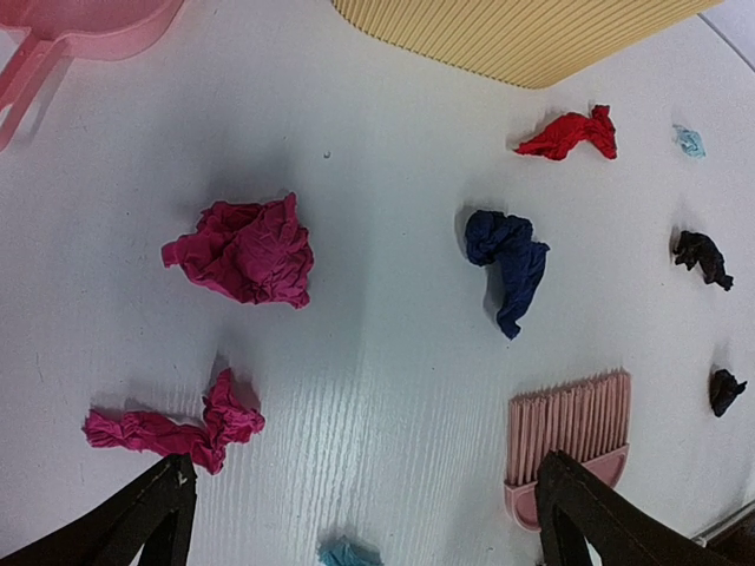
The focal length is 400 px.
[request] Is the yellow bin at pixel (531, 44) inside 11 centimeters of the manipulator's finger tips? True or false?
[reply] False.
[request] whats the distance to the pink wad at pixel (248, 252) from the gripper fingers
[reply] roughly 12 centimeters
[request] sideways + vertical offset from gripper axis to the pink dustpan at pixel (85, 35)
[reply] Move the gripper 15 centimeters to the left and 14 centimeters up.
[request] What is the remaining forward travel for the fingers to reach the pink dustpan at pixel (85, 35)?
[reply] 13 centimeters along the approach axis.
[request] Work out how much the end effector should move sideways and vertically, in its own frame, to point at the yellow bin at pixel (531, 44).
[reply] Aligning the claw with the yellow bin at pixel (531, 44) in the gripper's frame takes 10 centimeters to the right and 13 centimeters up.
